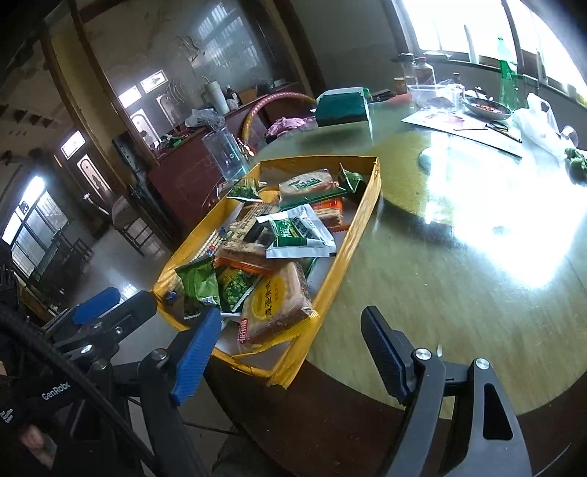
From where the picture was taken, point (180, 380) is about 0.063 m away.
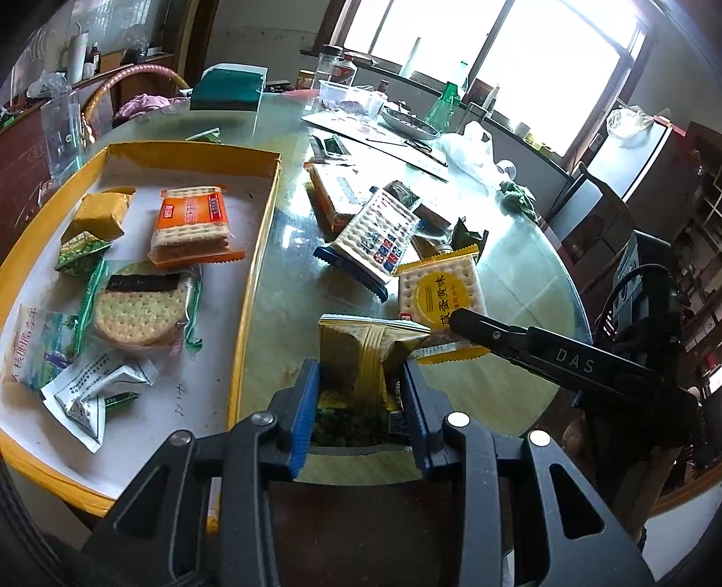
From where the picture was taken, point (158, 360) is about 0.130 m away.
